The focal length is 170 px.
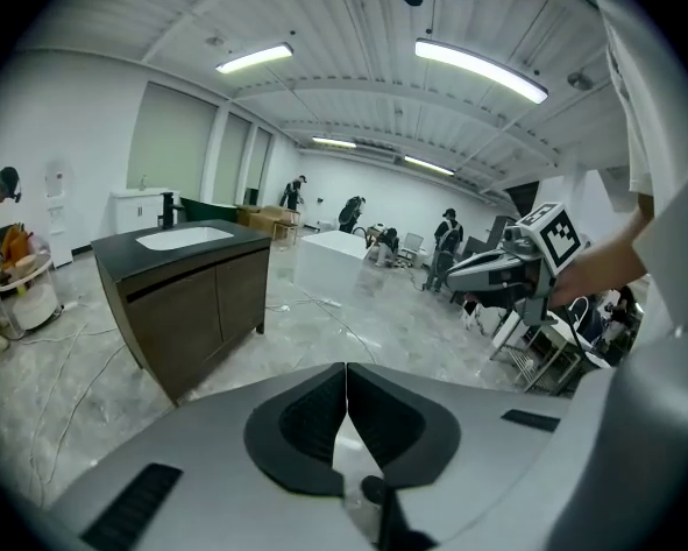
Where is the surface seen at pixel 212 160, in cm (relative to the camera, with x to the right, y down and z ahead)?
(-257.2, -226.3, 261.3)

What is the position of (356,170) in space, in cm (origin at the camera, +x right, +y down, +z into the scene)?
(37.5, -315.2, 482.2)

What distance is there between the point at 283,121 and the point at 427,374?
569.1 centimetres

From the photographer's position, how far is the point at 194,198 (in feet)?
8.88

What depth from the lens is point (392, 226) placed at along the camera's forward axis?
16.528ft

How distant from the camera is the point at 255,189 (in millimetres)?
4220

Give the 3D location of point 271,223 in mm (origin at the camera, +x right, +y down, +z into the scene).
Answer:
(-1388, -1012, 3182)

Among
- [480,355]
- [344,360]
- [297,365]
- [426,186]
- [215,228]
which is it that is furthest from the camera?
[426,186]

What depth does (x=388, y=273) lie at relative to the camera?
3.48 m

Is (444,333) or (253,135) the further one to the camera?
(253,135)

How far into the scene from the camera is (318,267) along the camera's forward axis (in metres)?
1.88

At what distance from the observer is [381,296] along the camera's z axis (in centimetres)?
237.6

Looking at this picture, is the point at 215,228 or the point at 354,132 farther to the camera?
the point at 354,132

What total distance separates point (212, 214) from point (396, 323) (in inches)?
132.53

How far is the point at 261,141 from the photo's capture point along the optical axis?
11.902ft

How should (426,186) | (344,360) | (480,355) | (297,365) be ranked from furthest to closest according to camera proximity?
(426,186) → (480,355) → (344,360) → (297,365)

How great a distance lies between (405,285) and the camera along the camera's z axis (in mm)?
3032

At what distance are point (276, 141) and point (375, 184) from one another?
3.02m

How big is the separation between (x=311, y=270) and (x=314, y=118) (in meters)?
3.52

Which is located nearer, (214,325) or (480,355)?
(214,325)

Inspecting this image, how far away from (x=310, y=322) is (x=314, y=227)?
4640 mm

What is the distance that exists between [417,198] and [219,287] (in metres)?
5.29

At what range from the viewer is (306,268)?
6.320 feet
